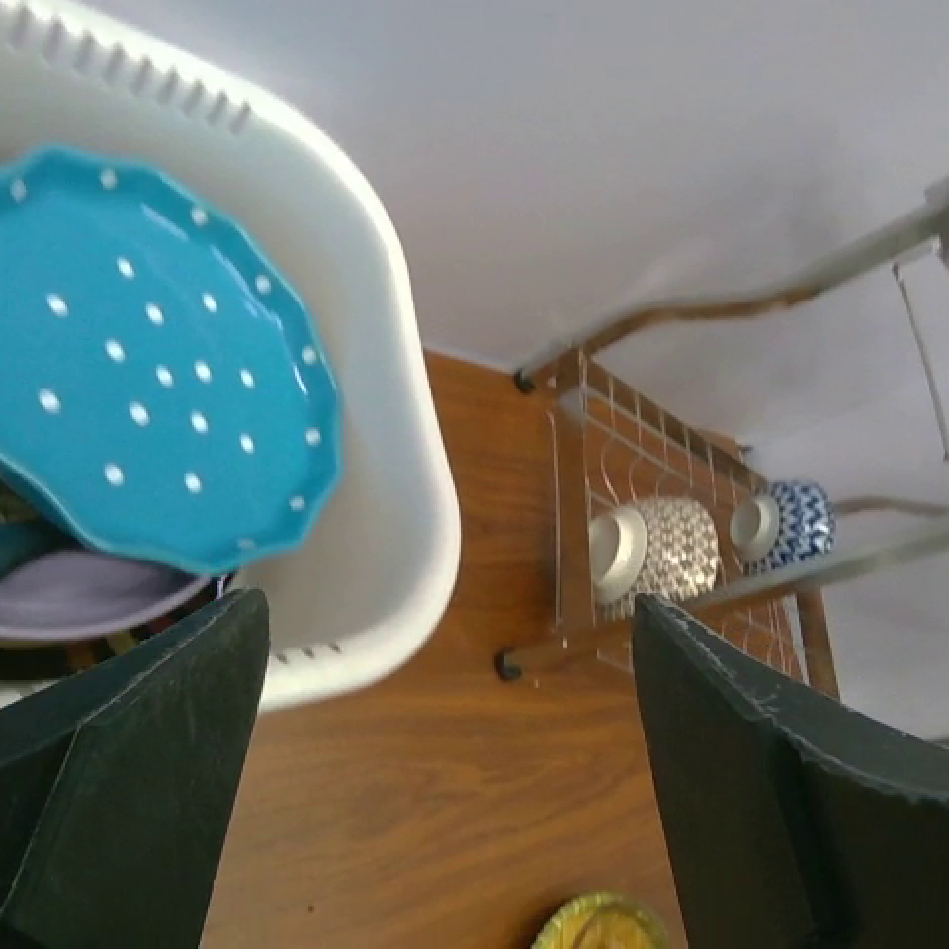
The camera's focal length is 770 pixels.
### from the fingertips, is the plastic bin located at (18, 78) under 9in away
(yes/no)
no

### Is the blue dotted plate located at (133, 356) to your left, gripper-wise? (yes/no)
yes

### Looking down the gripper's axis, how far ahead of the tips is the blue dotted plate located at (133, 356)? Measure in inches.
approx. 7.1in

